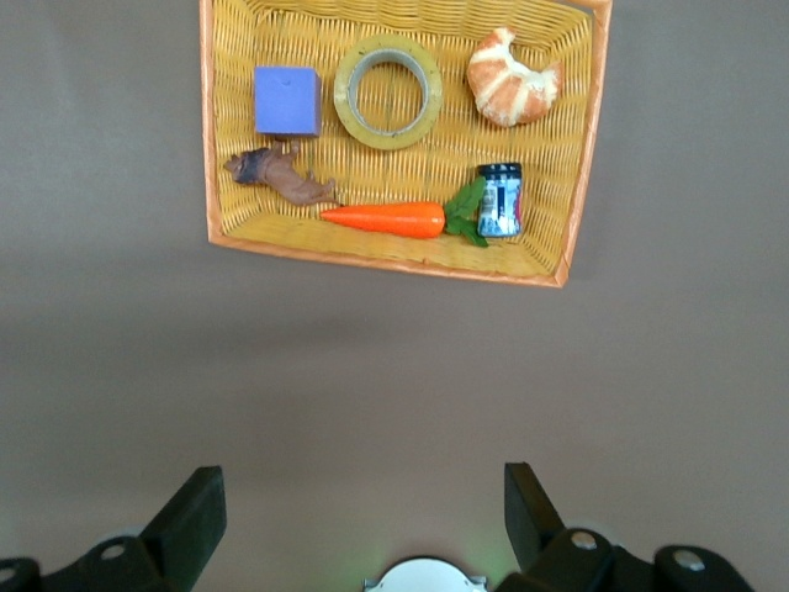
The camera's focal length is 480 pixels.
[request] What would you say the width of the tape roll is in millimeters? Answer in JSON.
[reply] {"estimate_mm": 111}
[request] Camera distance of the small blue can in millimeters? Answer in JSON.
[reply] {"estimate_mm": 520}
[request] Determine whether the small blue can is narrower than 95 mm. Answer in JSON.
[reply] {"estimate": true}
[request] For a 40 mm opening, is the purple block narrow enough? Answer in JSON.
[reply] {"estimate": false}
